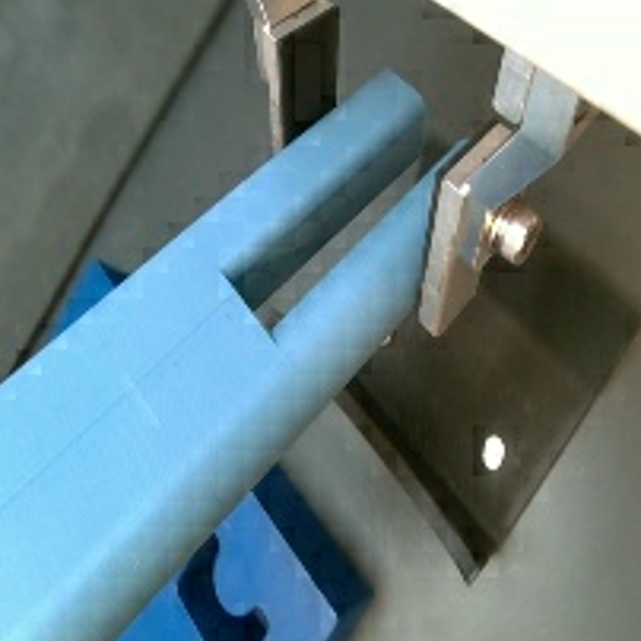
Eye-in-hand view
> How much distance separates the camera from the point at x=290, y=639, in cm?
22.6
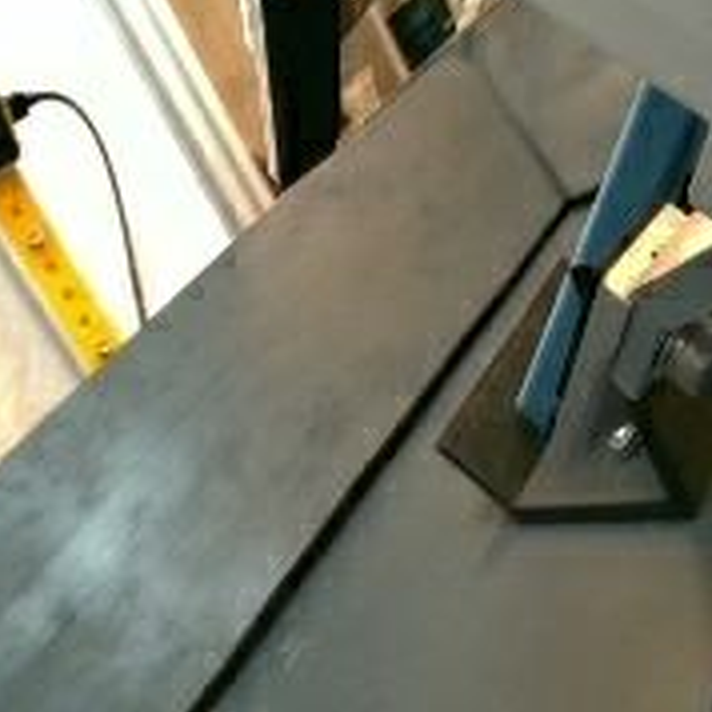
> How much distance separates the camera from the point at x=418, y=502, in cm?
34.0
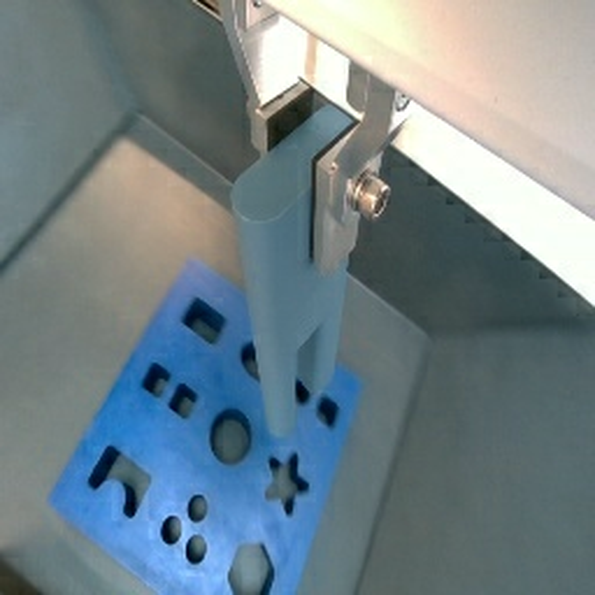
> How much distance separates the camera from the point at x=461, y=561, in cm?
34.4
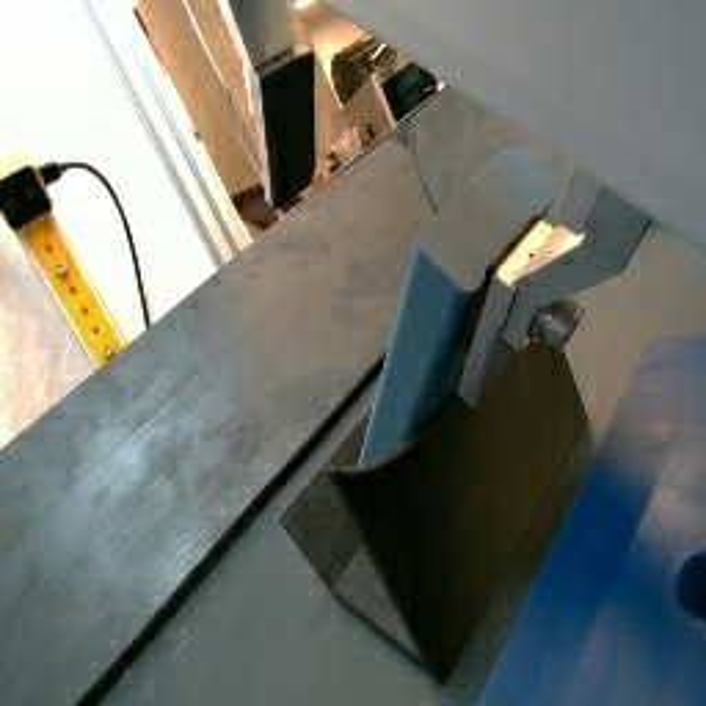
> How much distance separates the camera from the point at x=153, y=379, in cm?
41.5
